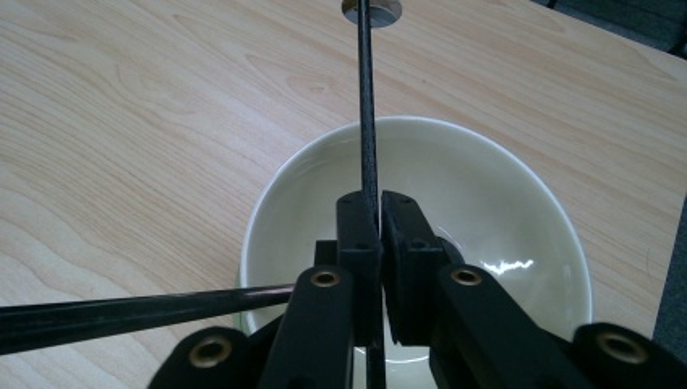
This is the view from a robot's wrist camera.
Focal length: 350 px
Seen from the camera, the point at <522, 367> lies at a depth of 50 mm.
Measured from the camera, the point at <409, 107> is 243 mm away.
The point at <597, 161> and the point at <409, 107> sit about 127 mm from each other.
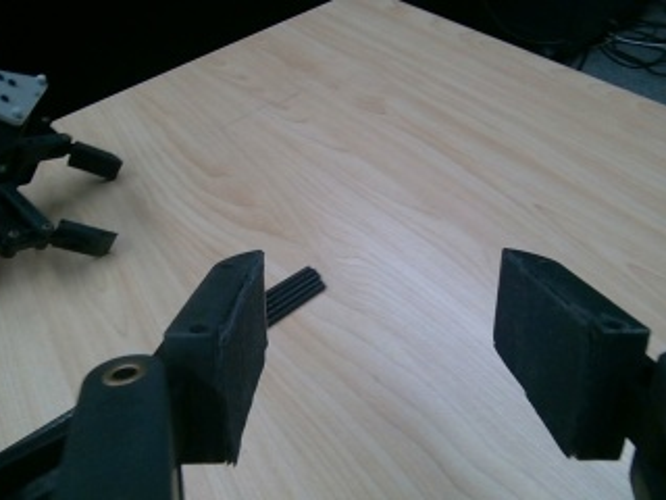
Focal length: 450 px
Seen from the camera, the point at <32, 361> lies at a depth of 301 mm.
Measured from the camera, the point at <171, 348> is 67 mm away.
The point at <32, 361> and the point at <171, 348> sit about 298 mm from each other.
